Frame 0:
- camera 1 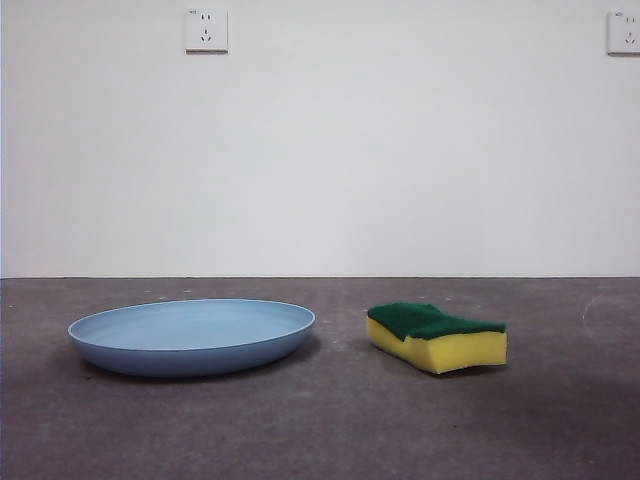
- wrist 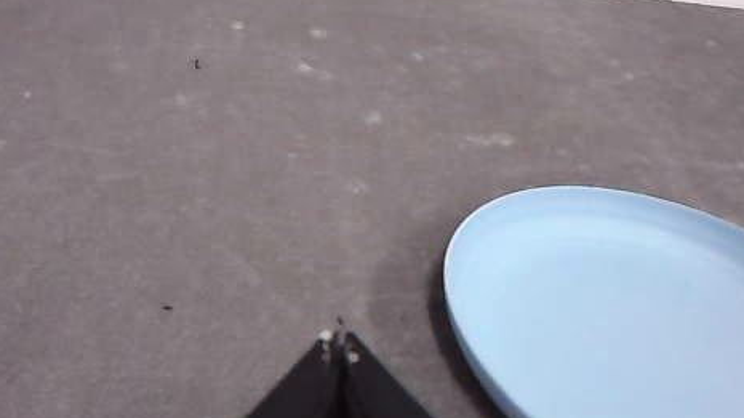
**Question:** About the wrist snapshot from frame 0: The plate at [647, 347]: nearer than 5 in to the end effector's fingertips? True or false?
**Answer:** false

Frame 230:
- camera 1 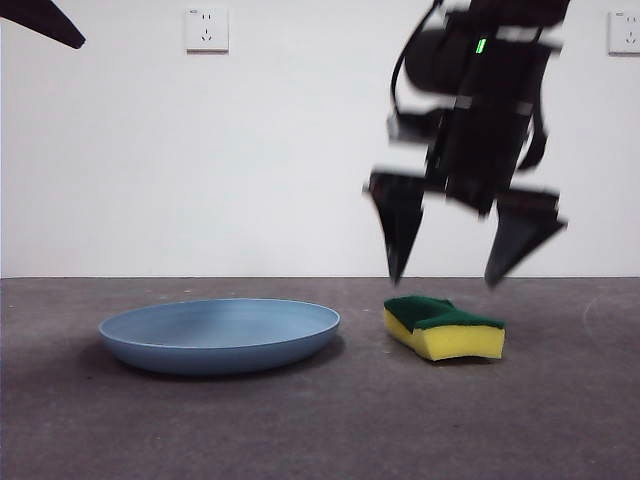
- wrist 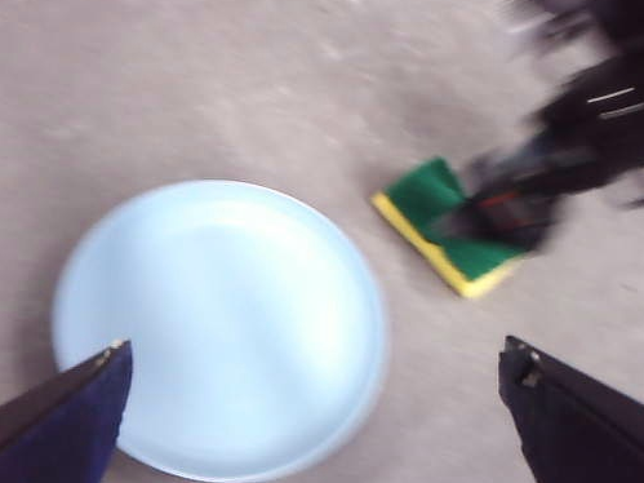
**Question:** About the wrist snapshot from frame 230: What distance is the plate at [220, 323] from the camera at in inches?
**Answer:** 15.0

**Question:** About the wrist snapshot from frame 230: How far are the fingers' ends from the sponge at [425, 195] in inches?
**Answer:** 12.9

